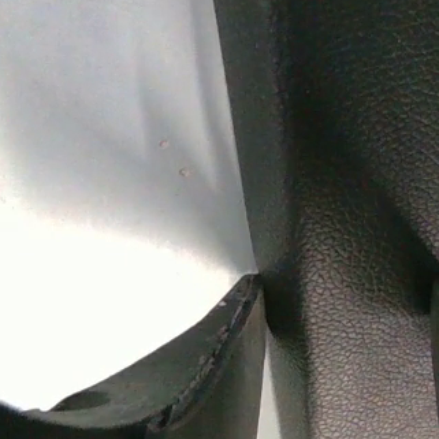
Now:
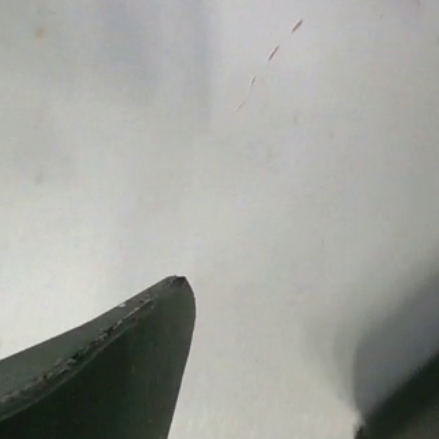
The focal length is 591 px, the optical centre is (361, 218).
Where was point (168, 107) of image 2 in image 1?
out of view
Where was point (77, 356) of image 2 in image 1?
on the gripper
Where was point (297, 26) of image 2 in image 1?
out of view
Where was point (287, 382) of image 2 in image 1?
out of view
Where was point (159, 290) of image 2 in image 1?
on the gripper
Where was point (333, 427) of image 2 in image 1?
out of view
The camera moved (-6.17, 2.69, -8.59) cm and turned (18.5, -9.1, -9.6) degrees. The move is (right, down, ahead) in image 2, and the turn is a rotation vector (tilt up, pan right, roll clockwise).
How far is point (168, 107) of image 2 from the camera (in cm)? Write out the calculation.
In image 1: out of view, so can't triangulate
Estimated depth ≈ 17.8 cm
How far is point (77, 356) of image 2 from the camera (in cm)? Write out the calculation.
In image 1: it moves with the camera, so can't triangulate
Estimated depth ≈ 9.3 cm
